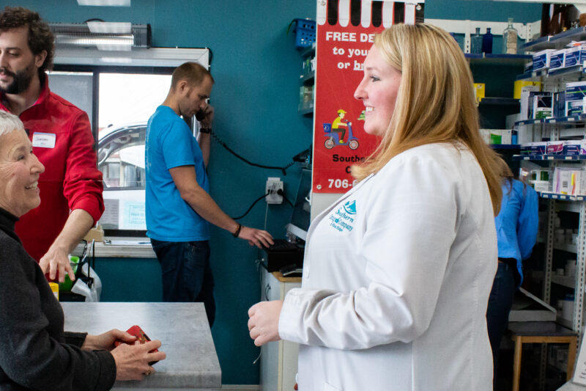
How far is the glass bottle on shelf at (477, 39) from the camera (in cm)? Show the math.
Edge pixels: (476, 27), (476, 54)
Physical size ≈ 17.7 cm
Size in the image = 54 − 27 = 27 px
Focal length ≈ 590 px
Distance = focal length × physical size / size in the image = 590 × 17.7 / 27 = 386.8 cm
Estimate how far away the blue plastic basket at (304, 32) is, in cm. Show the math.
Edge pixels: (301, 18), (301, 50)
Physical size ≈ 20.3 cm
Size in the image = 50 − 18 = 32 px
Distance = focal length × physical size / size in the image = 590 × 20.3 / 32 = 374.3 cm
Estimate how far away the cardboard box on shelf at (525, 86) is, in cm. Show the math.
Edge pixels: (513, 89), (540, 89)
Physical size ≈ 17.1 cm
Size in the image = 540 − 513 = 27 px
Distance = focal length × physical size / size in the image = 590 × 17.1 / 27 = 373.7 cm
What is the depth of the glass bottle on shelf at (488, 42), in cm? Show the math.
Edge pixels: (488, 27), (486, 54)
Physical size ≈ 17.7 cm
Size in the image = √((488 − 486)² + (54 − 27)²) = 27 px
Distance = focal length × physical size / size in the image = 590 × 17.7 / 27 = 386.8 cm
